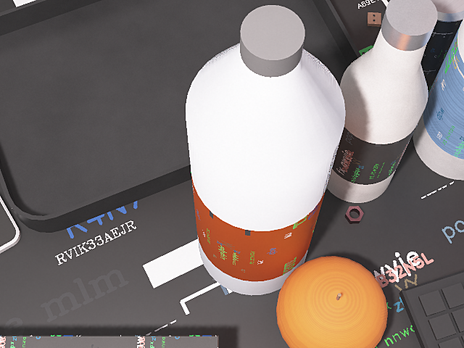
real distance the point at (73,254) to the nut at (354,209) ... 22.9 cm
real distance the bottle at (383,102) to the point at (249,297) ... 20.1 cm
real distance the point at (42,51) to the point at (153,330) ... 26.8 cm
real distance the point at (125,120) to the point at (350,113) ... 22.6 cm
measured depth of the bottle at (383,102) ... 54.7 cm
depth reading for the point at (23,297) ... 65.9 cm
